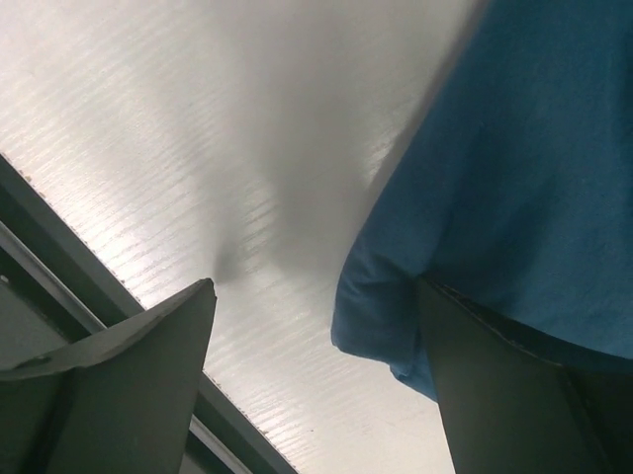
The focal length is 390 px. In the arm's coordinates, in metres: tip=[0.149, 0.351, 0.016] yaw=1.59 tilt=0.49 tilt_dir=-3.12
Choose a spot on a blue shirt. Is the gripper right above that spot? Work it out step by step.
Blue shirt: pixel (381, 316)
Where the gripper would land: (314, 283)
Error right in the picture ≈ 0.026 m
Error up in the picture ≈ -0.008 m
Picture right, in the arm's axes = (cos(yaw), sin(yaw)) = (cos(1.59), sin(1.59)) = (-0.019, 1.000)
Picture up, in the arm's axes = (-sin(yaw), cos(yaw)) = (-1.000, -0.019)
Move = error right × picture right + error up × picture up = 0.026 × (-0.019, 1.000) + (-0.008) × (-1.000, -0.019) = (0.008, 0.026) m
New position = tip + move = (0.149, 0.351) + (0.008, 0.026) = (0.157, 0.377) m
Distance to move = √(0.008² + 0.026²) = 0.027 m
Lined up (within 0.02 m)? 0.027 ≥ 0.02, so no
